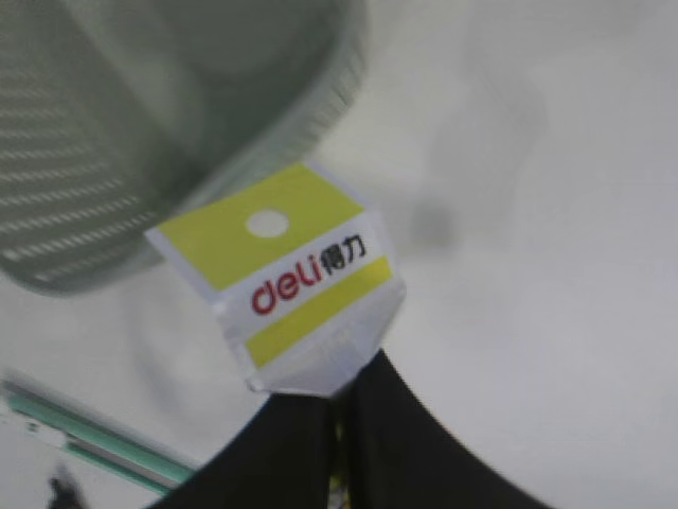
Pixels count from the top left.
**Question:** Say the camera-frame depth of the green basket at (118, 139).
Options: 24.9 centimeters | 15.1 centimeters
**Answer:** 24.9 centimeters

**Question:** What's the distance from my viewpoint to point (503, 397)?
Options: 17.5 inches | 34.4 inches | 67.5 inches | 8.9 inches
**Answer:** 8.9 inches

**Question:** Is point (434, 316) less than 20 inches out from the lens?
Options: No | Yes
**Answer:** Yes

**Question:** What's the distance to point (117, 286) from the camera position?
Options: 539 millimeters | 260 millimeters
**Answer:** 260 millimeters

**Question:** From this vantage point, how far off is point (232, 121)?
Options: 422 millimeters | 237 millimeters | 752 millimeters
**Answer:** 237 millimeters

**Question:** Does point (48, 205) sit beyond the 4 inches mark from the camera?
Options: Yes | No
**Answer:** Yes

